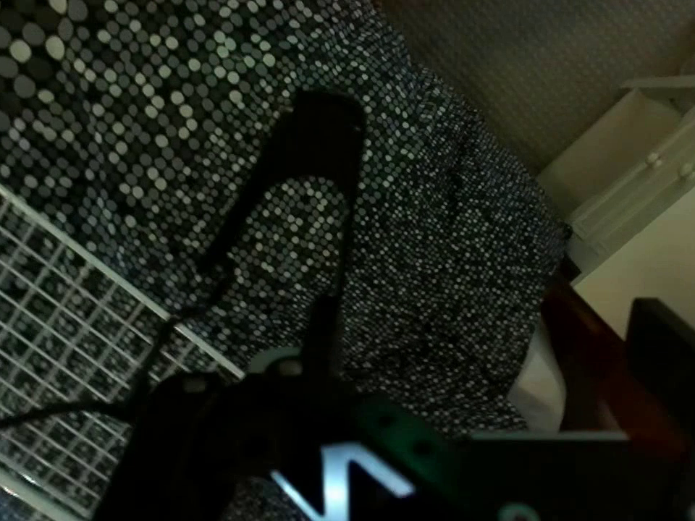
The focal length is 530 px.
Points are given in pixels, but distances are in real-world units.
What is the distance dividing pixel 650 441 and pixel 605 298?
17.1 cm

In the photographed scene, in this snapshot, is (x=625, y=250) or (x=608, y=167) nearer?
(x=625, y=250)

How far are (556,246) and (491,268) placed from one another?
13.5 cm

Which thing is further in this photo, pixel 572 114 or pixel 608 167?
pixel 572 114

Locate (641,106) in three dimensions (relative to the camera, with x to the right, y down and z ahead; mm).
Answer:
(626, -329, 1092)

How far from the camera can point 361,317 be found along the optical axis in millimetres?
627

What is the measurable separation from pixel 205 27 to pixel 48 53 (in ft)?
0.54

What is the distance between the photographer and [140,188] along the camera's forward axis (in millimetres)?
601

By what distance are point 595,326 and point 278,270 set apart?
52.3 cm

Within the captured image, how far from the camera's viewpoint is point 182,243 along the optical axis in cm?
61.1

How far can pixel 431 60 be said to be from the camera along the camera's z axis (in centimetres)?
122.1

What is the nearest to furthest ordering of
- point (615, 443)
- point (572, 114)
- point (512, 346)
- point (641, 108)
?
point (615, 443)
point (512, 346)
point (641, 108)
point (572, 114)

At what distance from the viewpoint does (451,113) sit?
2.264 ft

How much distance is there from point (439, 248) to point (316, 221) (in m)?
0.15

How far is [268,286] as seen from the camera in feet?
2.04

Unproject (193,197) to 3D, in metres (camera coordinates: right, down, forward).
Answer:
(-0.169, -0.069, 0.600)

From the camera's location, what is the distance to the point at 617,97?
1173 mm

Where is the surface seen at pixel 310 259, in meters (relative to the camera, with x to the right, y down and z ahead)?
(-0.042, -0.001, 0.610)

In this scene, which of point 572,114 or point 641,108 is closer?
point 641,108

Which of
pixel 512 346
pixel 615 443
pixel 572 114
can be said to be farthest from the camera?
pixel 572 114

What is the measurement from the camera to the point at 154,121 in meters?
0.59

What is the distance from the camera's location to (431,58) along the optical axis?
122.0cm

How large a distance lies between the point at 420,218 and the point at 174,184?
0.913 ft
